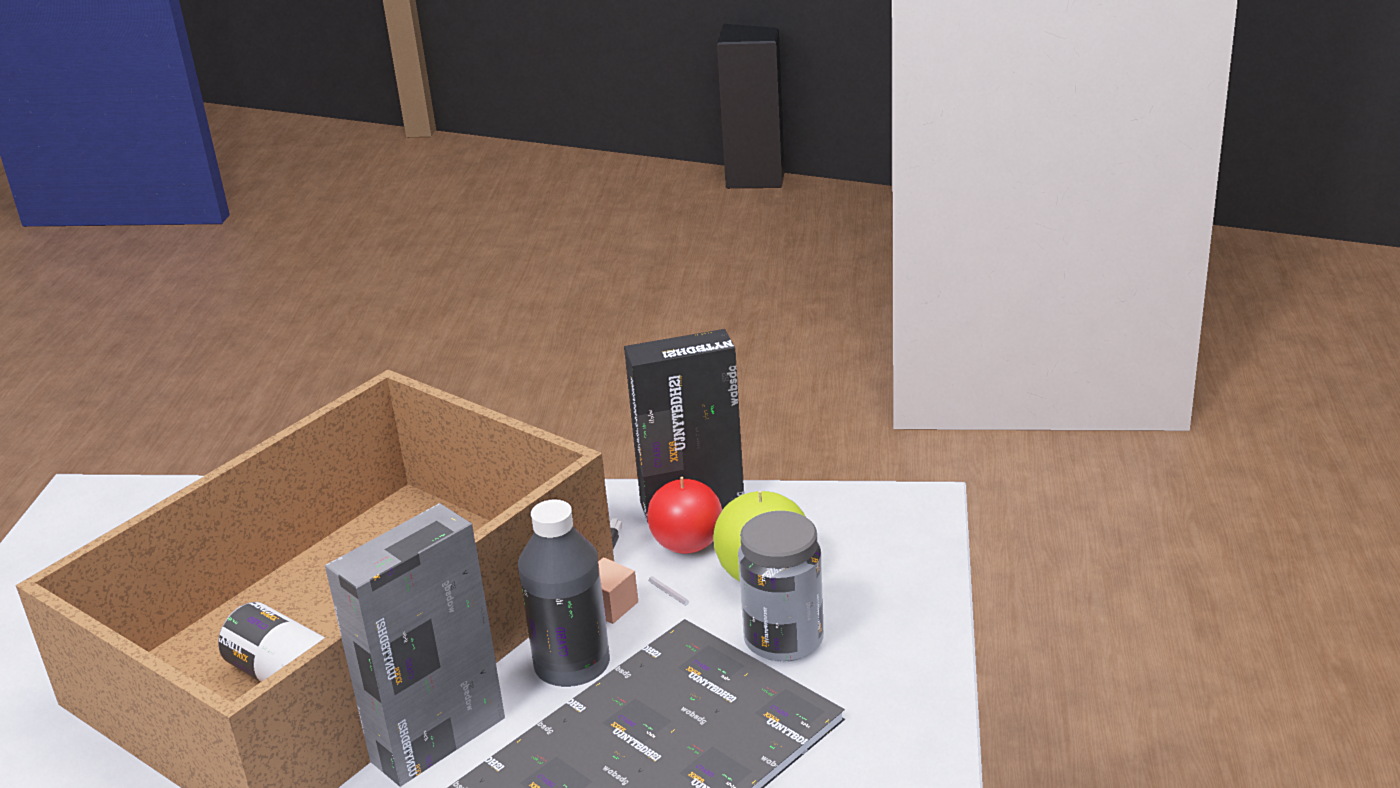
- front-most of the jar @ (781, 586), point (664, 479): The jar @ (781, 586).
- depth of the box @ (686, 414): 138 centimetres.
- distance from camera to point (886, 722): 119 centimetres.
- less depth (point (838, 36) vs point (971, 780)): Point (971, 780).
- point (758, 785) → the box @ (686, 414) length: 36 centimetres.
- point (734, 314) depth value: 340 centimetres.
